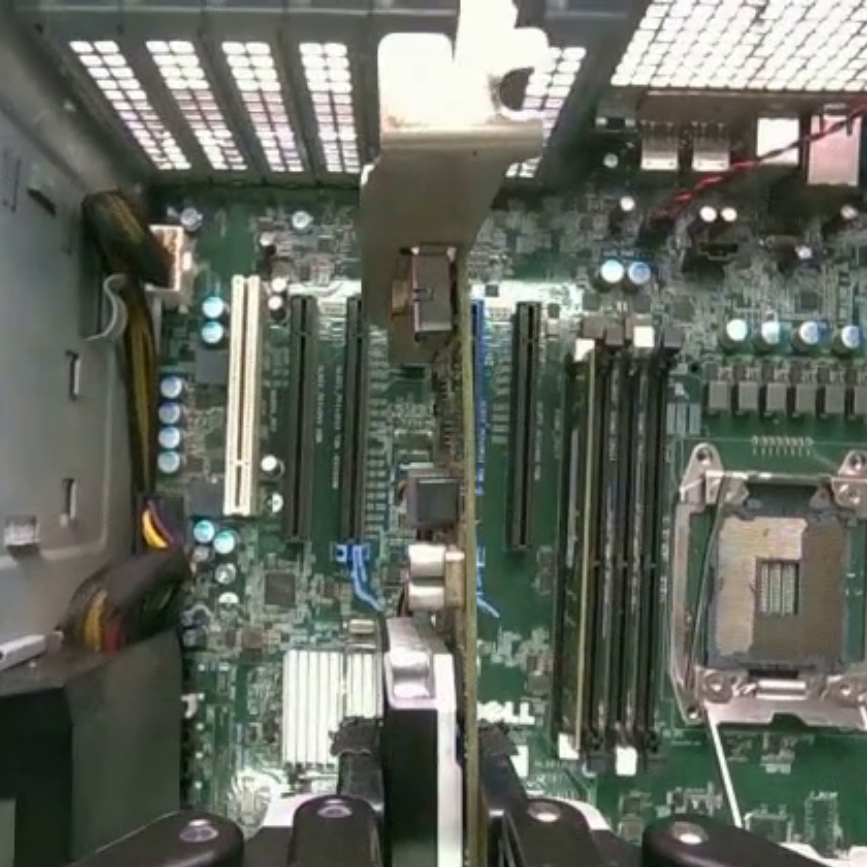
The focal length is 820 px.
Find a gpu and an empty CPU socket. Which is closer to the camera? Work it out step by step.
Gpu: pixel (422, 777), depth ~ 12.7 cm
Empty CPU socket: pixel (783, 589), depth ~ 29.5 cm
Depths: 12.7 < 29.5
Answer: gpu
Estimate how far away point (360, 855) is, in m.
0.095
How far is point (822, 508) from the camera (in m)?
0.294
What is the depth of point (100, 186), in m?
0.258
